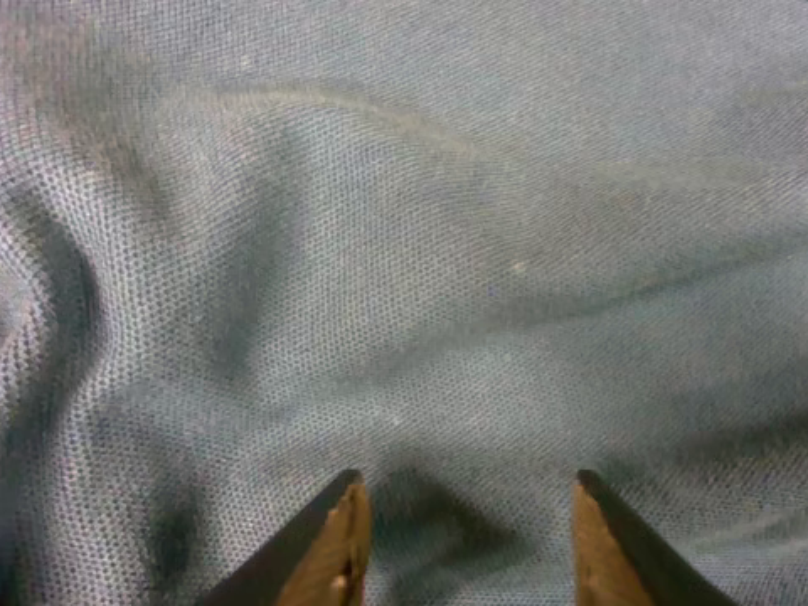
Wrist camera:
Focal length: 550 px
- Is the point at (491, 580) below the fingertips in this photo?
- yes
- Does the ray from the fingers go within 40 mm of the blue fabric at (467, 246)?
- yes
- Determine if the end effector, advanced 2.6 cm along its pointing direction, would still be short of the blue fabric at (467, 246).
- yes
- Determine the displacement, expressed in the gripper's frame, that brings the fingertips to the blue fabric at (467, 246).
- 1 mm left / 29 mm up / 47 mm forward
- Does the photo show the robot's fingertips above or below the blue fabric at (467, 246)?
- below
